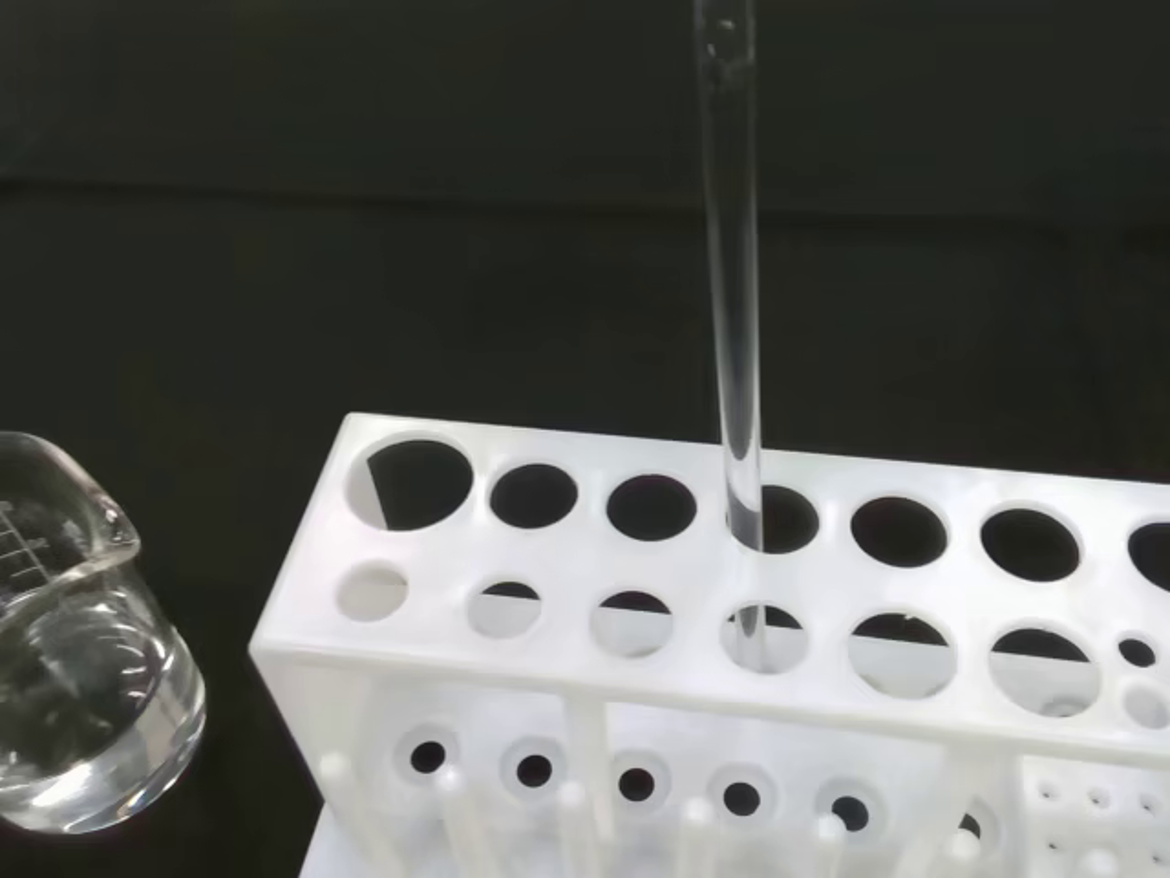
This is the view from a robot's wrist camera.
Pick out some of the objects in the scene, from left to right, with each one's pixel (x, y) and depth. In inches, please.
- clear glass beaker: [103, 706]; 11.1 in
- white test tube rack: [489, 652]; 9.4 in
- clear glass rod: [724, 30]; 6.2 in

